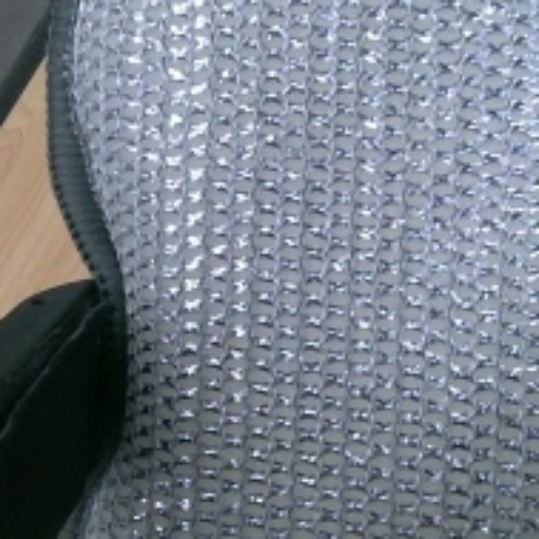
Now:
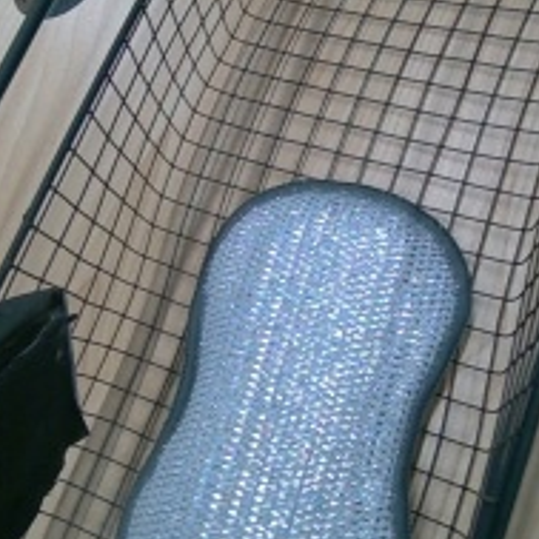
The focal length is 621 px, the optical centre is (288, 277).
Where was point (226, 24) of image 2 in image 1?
out of view
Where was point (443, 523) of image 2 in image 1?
out of view
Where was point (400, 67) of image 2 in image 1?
out of view
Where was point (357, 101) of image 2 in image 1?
out of view
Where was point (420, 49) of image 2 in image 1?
out of view
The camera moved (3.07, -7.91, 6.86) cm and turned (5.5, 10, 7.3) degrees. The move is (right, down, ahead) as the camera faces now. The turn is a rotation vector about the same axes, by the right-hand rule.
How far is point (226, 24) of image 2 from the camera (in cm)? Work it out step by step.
In image 1: out of view, so can't triangulate
Estimated depth ≈ 28.4 cm
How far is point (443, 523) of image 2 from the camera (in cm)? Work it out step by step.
In image 1: out of view, so can't triangulate
Estimated depth ≈ 20.5 cm
